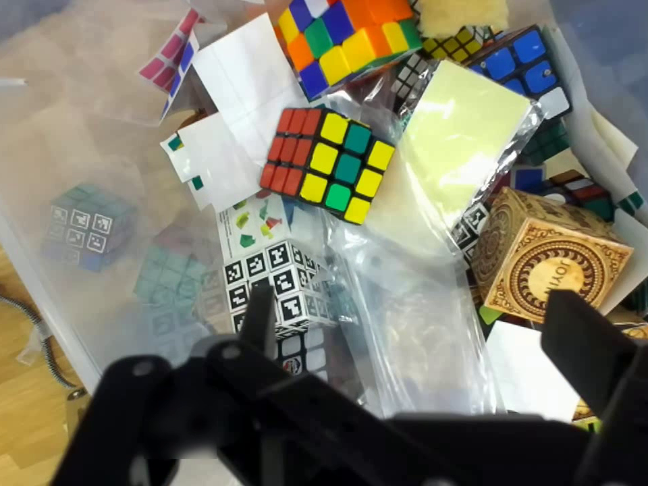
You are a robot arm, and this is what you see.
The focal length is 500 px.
please estimate depth for the brown JOYIN box
Give it in centimetres. 26 cm
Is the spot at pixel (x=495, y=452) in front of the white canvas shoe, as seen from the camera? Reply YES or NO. I can't see the white canvas shoe here.
If I drew a straight line from the spot at pixel (x=261, y=302) to the spot at pixel (x=387, y=338), how long would it be in centimetres? 19 cm
